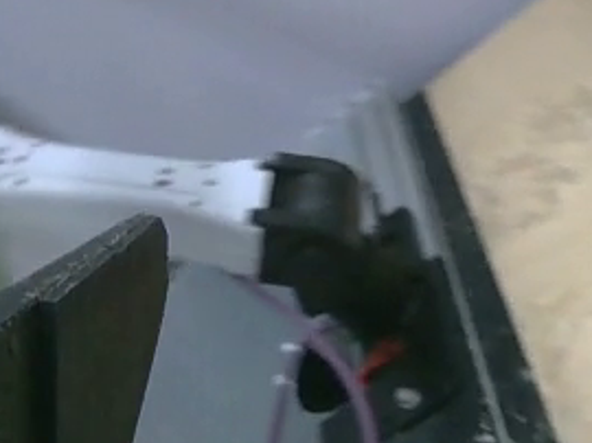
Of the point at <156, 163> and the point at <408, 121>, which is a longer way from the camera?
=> point at <408, 121>
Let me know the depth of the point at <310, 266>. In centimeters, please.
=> 56.7
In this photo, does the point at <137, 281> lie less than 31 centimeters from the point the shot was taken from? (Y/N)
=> Y
